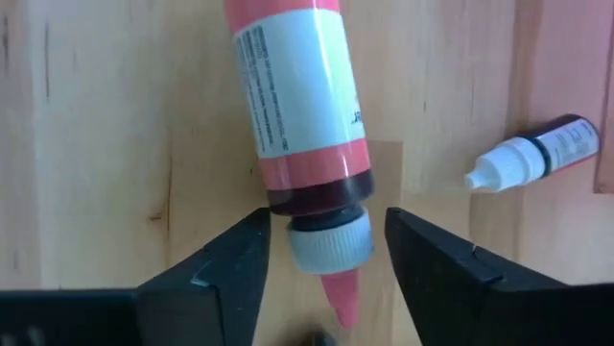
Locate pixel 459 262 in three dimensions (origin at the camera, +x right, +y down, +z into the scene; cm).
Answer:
(3.3, 2.0, 6.8)

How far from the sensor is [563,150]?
0.111 meters

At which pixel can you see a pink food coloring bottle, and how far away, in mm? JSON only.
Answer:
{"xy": [299, 101], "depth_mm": 83}

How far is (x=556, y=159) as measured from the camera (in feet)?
0.366

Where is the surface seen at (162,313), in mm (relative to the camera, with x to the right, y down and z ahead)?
(-18, 18, 39)

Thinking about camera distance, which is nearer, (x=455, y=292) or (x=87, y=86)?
(x=455, y=292)

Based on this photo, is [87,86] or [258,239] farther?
[87,86]

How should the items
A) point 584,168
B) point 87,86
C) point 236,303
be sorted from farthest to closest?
point 584,168 → point 87,86 → point 236,303

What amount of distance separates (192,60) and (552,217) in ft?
0.522

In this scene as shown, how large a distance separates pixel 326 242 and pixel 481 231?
0.078m

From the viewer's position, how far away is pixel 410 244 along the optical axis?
0.289 ft

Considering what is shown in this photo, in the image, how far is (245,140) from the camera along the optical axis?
0.378ft

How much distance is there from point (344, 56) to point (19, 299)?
8.4 cm

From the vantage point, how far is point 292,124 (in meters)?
0.084

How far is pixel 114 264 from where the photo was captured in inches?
4.46

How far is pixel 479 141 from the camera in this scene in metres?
0.126

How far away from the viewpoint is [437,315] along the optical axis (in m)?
0.075

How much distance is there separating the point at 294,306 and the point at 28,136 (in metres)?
0.112
